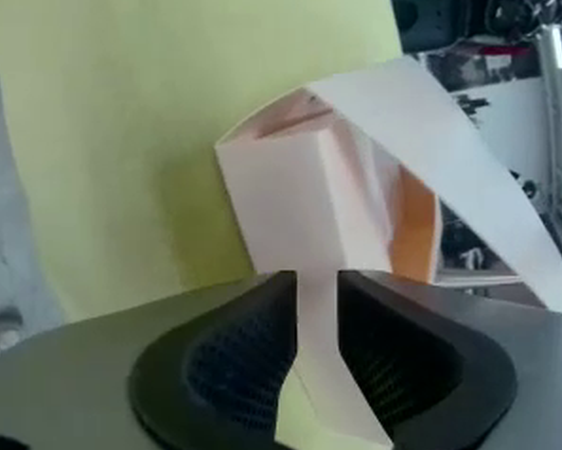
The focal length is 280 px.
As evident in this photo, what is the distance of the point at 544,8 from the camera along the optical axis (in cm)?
71.7

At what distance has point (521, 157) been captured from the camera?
4.471 metres

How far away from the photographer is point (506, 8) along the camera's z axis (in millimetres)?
792

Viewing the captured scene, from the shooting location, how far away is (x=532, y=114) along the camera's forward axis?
13.195ft
